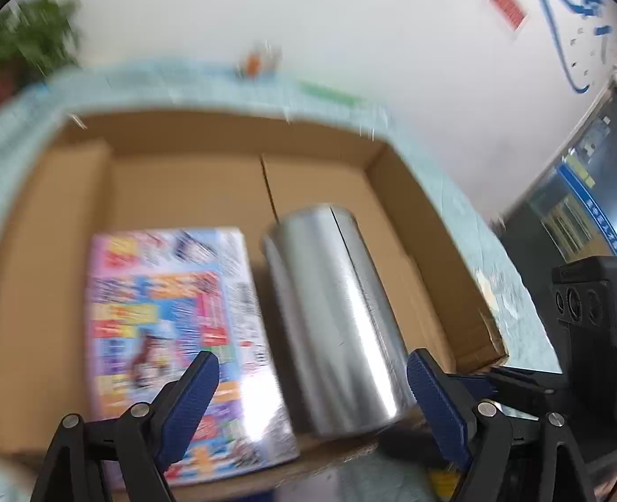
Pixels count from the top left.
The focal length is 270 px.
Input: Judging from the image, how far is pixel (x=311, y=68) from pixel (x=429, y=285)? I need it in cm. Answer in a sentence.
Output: From pixel (x=311, y=68) to pixel (x=429, y=285) it is 78.3 cm.
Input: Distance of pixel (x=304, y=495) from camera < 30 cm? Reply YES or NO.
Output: YES
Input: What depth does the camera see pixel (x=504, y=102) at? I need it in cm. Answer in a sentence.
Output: The depth of pixel (x=504, y=102) is 103.9 cm.
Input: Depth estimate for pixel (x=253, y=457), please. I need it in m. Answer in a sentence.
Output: The estimated depth of pixel (x=253, y=457) from the camera is 0.132 m.
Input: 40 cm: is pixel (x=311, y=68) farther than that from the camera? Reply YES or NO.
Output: YES
